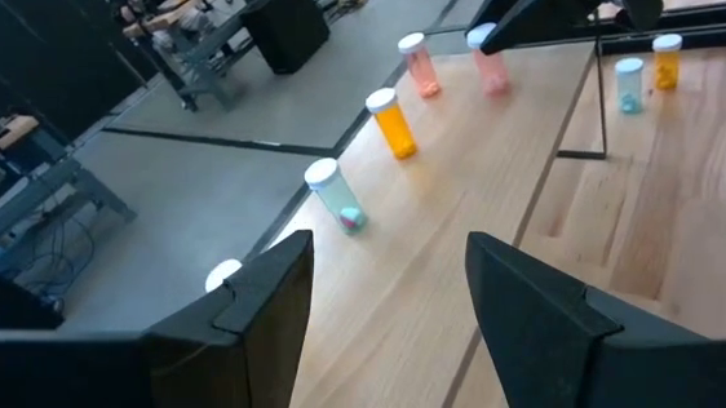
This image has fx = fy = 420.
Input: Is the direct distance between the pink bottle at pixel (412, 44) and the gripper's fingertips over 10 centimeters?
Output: Yep
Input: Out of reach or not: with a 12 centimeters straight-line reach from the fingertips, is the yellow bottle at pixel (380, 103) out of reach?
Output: Yep
